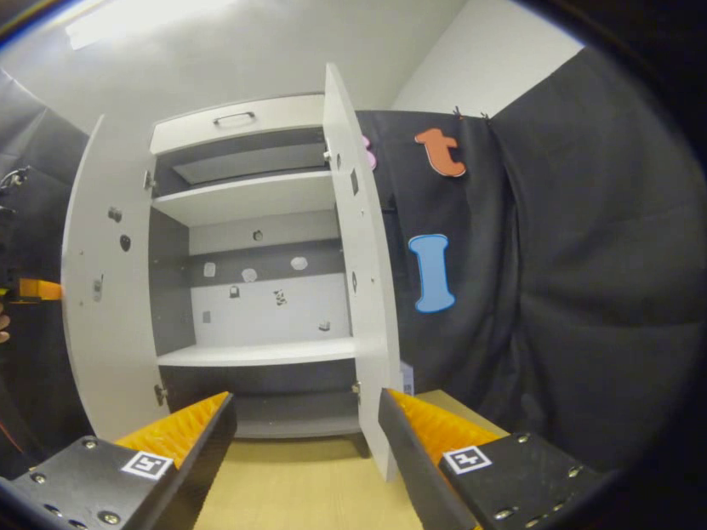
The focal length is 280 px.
- What's the depth of pixel (409, 305) in this frame?
A) 72.4 in
B) 37.6 in
C) 19.5 in
- B
- How far does pixel (86, 300) lie from the point of view of this shot?
A) 11.0 in
B) 20.8 in
C) 5.8 in
- A
- Report the depth value at pixel (411, 89).
A) 99.5 in
B) 146.7 in
C) 67.5 in
D) 216.2 in
- C
- Roughly how far is pixel (443, 202) from pixel (220, 143) in the actual scene?
A) 63.3 in
B) 31.6 in
- B
- how far away is pixel (306, 78) from the camera in this shot
A) 282.0 in
B) 130.5 in
C) 60.4 in
D) 609.4 in
- C
